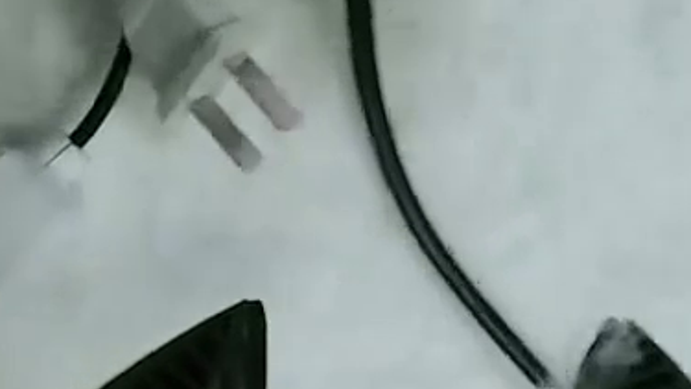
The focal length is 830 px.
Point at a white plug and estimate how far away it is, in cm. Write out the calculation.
Location: (183, 35)
Edges: (135, 56), (221, 1)
Apparent size = sqrt((221 - 135)**2 + (56 - 1)**2) = 102 px
True size ~ 1.9 cm
Depth = focal length * true size / apparent size = 830 * 1.9 / 102 = 15.5 cm
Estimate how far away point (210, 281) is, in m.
0.18
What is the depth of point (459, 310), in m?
0.18
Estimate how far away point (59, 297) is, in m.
0.18
